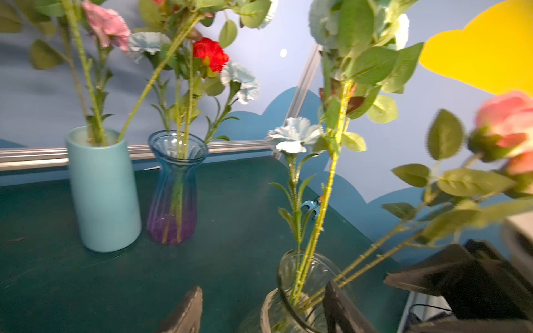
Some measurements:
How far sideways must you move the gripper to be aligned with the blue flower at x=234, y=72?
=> 5 cm to the left
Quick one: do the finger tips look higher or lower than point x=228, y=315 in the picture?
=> Higher
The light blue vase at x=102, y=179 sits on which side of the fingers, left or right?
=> Left
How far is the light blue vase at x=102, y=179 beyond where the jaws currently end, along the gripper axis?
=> Approx. 18 cm
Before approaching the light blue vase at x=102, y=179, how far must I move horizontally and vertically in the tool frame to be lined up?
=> 24 cm to the left, then 4 cm down
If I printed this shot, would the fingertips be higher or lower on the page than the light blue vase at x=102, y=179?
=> Lower
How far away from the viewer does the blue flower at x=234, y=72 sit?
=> Approx. 30 cm
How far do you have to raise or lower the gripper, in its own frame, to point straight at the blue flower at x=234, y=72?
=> 9 cm up
